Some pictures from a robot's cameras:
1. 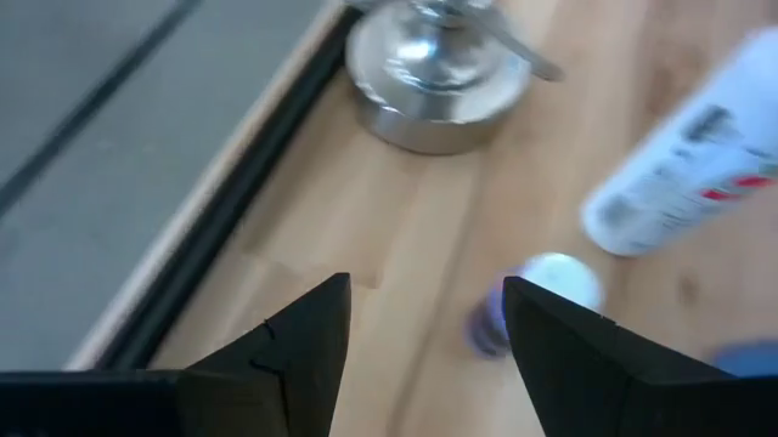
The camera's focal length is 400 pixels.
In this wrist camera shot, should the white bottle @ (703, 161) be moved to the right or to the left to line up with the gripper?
Left
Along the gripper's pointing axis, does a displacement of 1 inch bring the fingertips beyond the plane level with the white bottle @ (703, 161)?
No
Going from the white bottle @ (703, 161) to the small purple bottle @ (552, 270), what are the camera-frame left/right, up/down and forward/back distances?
2.9 inches left, then 1.7 inches down, then 0.9 inches back
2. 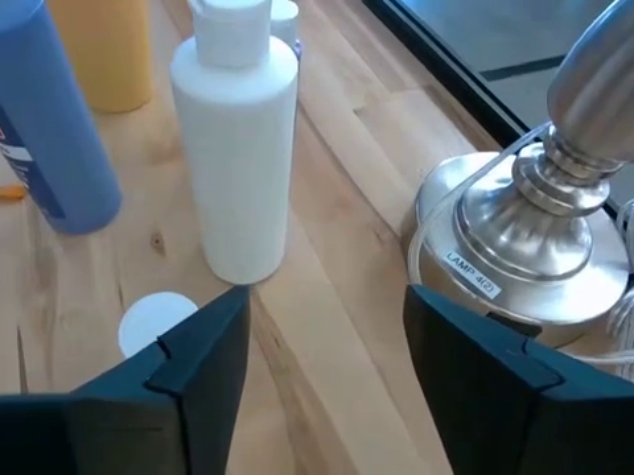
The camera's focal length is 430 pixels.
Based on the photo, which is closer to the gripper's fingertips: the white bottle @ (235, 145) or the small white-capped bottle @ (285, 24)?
The white bottle
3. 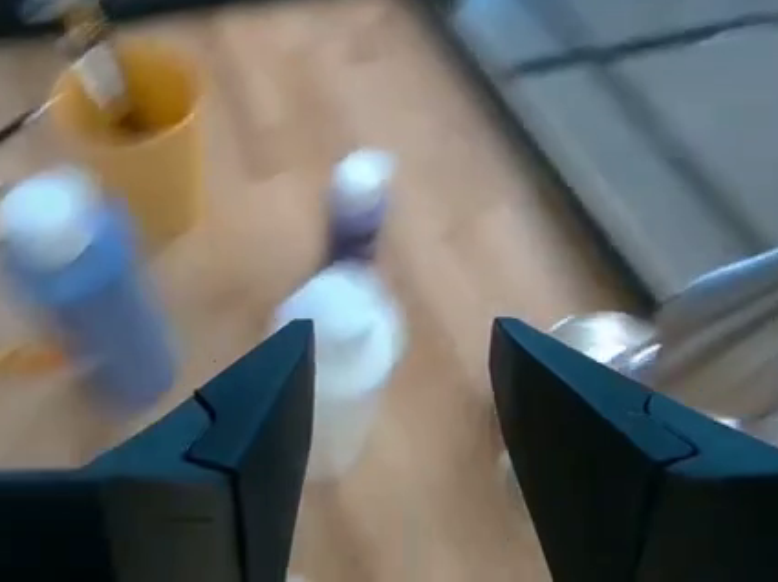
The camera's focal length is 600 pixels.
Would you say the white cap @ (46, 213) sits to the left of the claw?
Yes
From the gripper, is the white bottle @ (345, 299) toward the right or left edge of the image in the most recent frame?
Left
